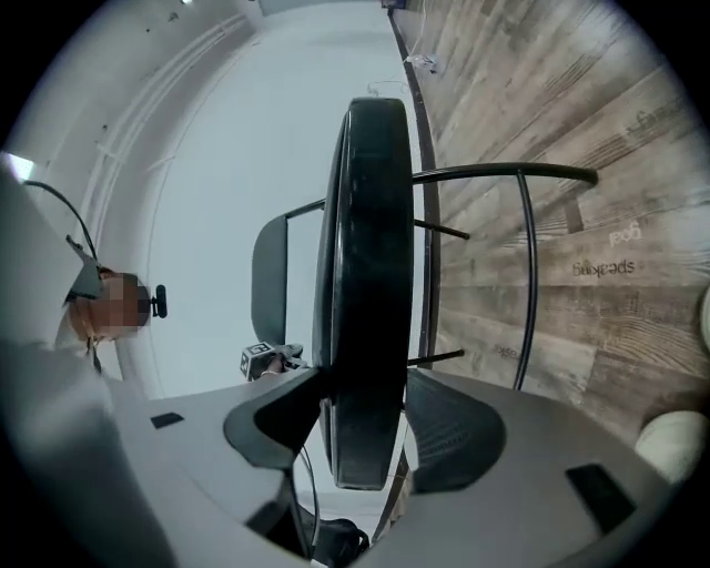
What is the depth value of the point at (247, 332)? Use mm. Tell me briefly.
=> Approximately 839 mm.
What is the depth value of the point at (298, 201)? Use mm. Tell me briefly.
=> Approximately 828 mm.
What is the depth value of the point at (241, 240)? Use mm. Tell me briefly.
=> Approximately 847 mm.
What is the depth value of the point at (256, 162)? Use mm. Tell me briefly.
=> Approximately 848 mm.
